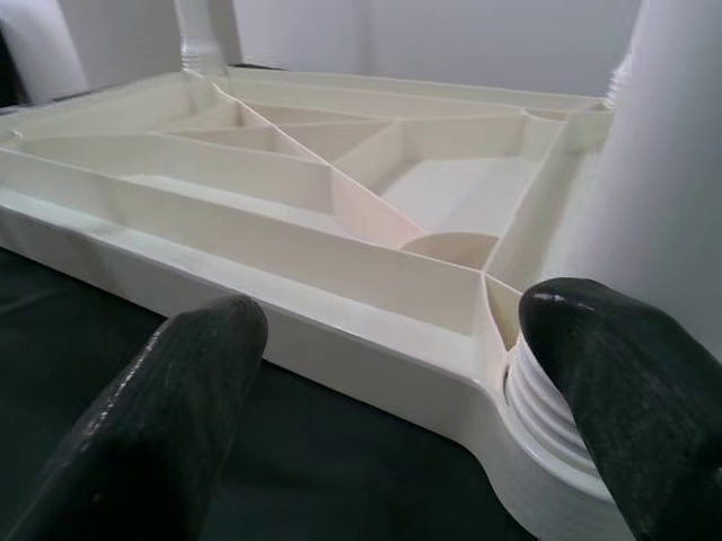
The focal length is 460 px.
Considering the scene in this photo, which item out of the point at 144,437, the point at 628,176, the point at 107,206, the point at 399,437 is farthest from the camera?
the point at 107,206

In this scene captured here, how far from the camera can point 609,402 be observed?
0.070m

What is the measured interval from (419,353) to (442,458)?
38 millimetres

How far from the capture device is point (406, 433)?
14.8 centimetres

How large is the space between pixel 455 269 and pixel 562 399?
0.158ft

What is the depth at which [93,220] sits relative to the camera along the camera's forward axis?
20.7cm

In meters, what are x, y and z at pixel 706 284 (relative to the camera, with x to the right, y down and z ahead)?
(0.057, 0.004, 0.076)

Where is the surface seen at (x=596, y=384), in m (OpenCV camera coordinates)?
(0.038, 0.020, 0.074)

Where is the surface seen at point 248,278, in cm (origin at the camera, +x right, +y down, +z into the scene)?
(-4.1, 0.6, 16.5)

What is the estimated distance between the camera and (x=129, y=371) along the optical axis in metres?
0.066

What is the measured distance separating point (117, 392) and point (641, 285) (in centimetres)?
8.8

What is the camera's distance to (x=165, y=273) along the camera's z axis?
0.582 feet

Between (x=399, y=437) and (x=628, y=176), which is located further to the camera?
(x=399, y=437)

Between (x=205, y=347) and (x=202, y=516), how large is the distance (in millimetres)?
27

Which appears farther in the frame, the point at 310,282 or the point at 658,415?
the point at 310,282

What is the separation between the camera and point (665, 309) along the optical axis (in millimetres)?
82

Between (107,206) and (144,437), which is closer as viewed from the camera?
(144,437)

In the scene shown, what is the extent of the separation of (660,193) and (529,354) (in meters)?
0.041

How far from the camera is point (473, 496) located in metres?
0.128

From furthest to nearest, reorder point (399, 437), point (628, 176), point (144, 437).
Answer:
point (399, 437), point (628, 176), point (144, 437)

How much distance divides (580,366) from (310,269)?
0.099 metres

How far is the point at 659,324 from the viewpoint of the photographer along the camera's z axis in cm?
6.8

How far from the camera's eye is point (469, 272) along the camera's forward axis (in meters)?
0.130
